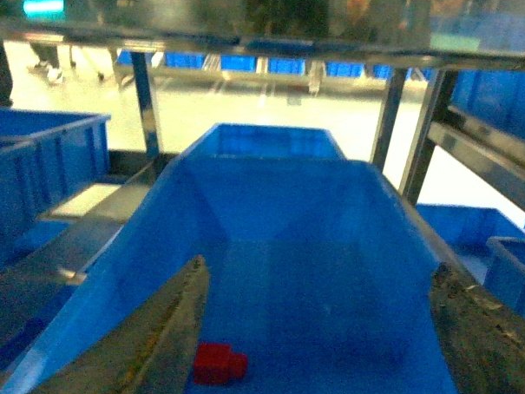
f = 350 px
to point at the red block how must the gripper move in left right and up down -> 7.7 centimeters to the left and 25.3 centimeters down
